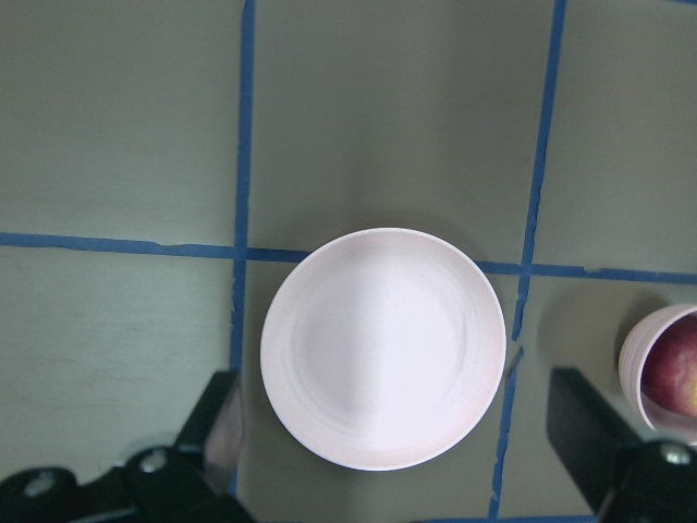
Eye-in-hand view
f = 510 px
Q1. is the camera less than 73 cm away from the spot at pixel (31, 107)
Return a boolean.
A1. True

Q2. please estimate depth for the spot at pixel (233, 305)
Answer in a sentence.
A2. The distance from the camera to the spot at pixel (233, 305) is 40.7 cm.

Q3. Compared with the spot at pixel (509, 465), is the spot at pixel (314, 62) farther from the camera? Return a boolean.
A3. False

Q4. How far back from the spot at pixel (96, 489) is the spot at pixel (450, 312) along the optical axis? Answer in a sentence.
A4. The depth offset of the spot at pixel (450, 312) relative to the spot at pixel (96, 489) is 33.2 cm.

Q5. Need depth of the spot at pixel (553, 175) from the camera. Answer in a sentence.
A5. The depth of the spot at pixel (553, 175) is 43.0 cm.

